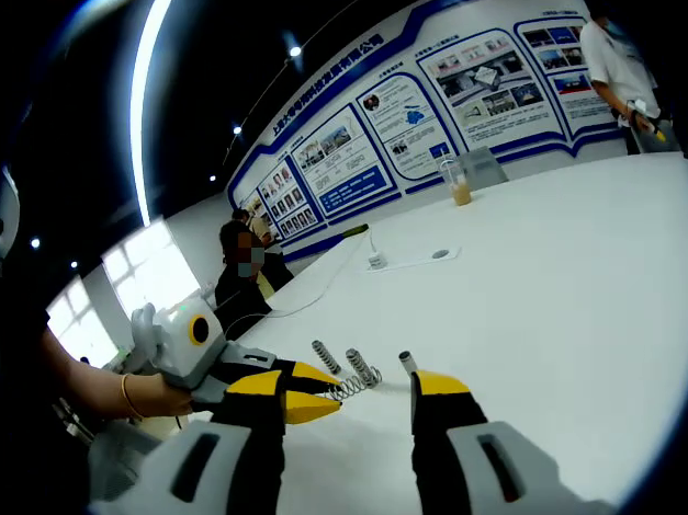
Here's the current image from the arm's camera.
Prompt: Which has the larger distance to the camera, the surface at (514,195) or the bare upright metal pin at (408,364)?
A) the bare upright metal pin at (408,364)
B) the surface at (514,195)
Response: B

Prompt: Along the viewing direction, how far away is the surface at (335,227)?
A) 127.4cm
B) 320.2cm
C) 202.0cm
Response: B

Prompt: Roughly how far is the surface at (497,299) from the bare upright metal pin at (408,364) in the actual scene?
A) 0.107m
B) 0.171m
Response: B

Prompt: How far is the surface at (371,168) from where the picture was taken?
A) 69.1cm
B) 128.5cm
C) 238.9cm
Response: C

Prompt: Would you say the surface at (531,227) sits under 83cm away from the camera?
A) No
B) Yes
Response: B

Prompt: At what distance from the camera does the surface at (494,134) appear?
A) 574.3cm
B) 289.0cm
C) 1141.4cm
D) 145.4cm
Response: D

